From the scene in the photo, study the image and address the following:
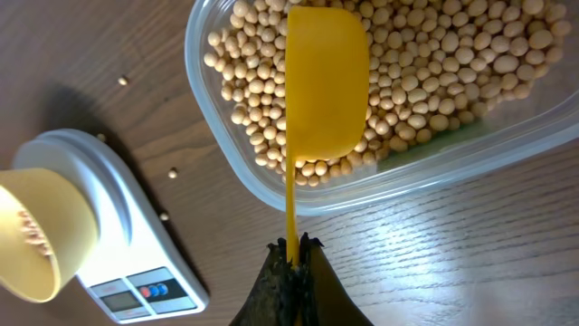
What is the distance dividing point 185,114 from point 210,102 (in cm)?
10.7

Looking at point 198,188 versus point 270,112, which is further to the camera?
point 198,188

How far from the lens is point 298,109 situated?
102 mm

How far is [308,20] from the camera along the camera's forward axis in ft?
0.342

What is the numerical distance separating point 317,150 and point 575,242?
17.5 centimetres

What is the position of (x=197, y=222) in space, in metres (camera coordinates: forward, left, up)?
(0.270, 0.082, -0.056)

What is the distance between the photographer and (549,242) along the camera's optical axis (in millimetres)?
173

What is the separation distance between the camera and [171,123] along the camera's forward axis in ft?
0.802

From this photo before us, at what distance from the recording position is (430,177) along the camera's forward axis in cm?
12.0

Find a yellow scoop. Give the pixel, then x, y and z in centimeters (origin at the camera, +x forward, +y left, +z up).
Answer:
(327, 81), at (10.4, -1.4, 2.8)

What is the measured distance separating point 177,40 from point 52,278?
0.243 m

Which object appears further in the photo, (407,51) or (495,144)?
(407,51)

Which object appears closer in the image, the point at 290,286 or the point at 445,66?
the point at 290,286

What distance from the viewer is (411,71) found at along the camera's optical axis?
5.22 inches

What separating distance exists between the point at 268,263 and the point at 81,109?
286 mm

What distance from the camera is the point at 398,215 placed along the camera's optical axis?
202 millimetres

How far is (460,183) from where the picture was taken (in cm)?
18.0

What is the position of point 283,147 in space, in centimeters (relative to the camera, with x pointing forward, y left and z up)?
(14.8, 0.2, 0.7)
